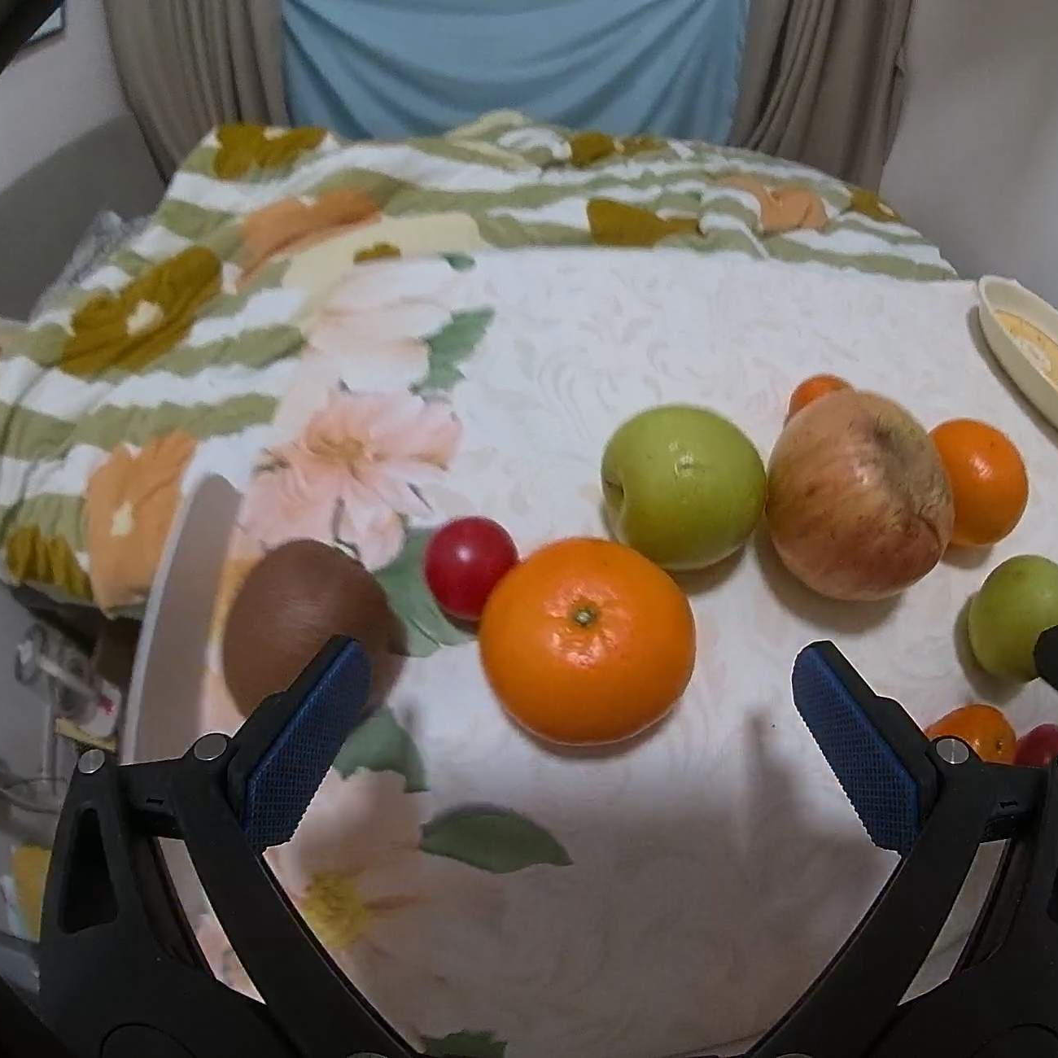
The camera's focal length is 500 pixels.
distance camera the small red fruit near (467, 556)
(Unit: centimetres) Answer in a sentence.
Relative to the camera, the small red fruit near (467, 556) sits at a depth of 14.7 centimetres.
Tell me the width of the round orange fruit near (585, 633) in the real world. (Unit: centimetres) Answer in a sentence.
A gripper closing on the round orange fruit near (585, 633) needs an opening of about 5.5 centimetres.
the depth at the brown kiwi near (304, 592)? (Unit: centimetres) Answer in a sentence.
The brown kiwi near (304, 592) appears at a camera distance of 12.4 centimetres.
